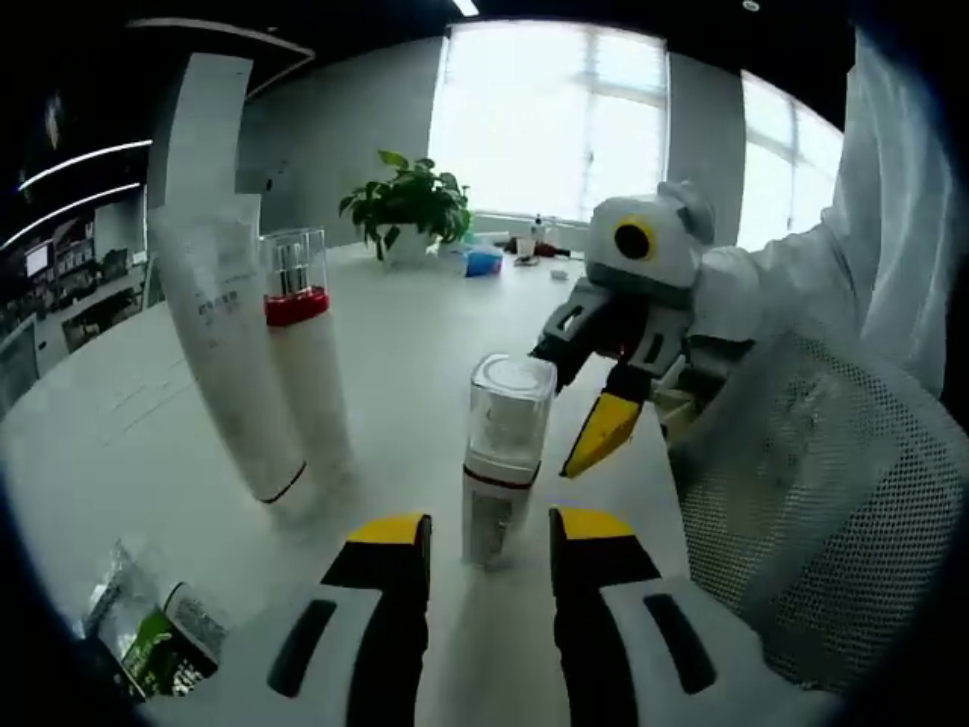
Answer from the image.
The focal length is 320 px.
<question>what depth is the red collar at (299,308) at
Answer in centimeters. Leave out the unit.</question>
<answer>14.2</answer>
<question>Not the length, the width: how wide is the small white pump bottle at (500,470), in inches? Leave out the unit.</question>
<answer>1.1</answer>
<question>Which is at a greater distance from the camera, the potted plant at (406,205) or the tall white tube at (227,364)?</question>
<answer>potted plant</answer>
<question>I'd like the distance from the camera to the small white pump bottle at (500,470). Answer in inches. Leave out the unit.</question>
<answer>4.3</answer>
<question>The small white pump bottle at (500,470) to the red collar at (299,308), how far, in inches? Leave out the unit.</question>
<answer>4.9</answer>
